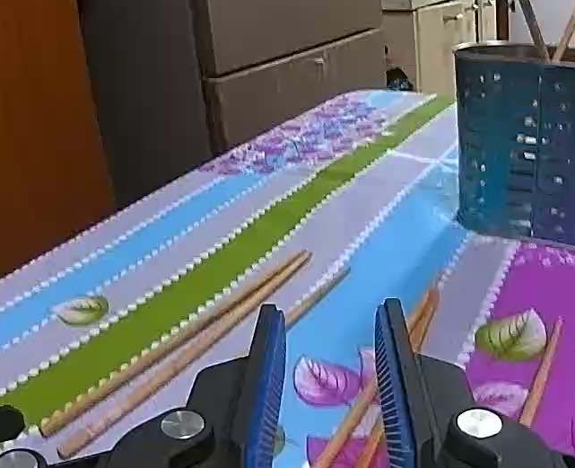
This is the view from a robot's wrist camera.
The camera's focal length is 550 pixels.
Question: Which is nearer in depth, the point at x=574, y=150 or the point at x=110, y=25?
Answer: the point at x=574, y=150

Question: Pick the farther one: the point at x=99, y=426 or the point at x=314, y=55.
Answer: the point at x=314, y=55

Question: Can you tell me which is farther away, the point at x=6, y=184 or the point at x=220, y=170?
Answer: the point at x=6, y=184

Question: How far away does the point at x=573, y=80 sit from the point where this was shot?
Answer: 12.8 in

